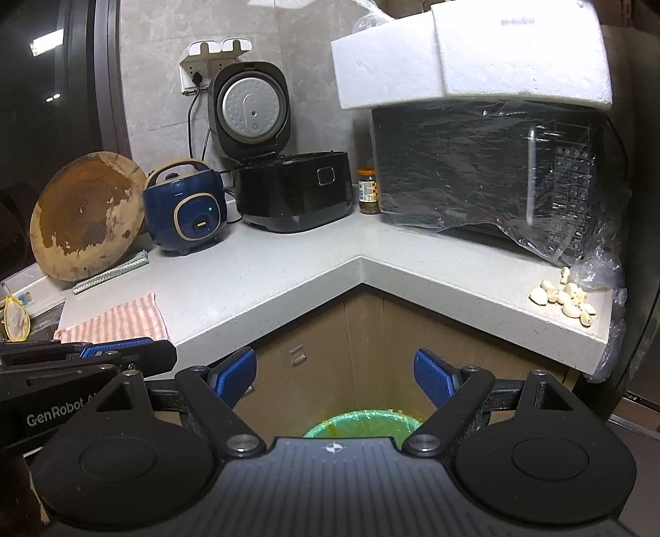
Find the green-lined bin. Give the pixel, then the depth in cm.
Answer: x=362, y=421, 64.2 cm
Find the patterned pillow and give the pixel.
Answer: I don't see any patterned pillow in this image.
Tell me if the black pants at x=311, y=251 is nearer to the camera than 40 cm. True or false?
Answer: I don't see the black pants anywhere in the frame.
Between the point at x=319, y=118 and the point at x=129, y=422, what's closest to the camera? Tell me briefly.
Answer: The nearer one is the point at x=129, y=422.
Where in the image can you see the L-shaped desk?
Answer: x=288, y=265
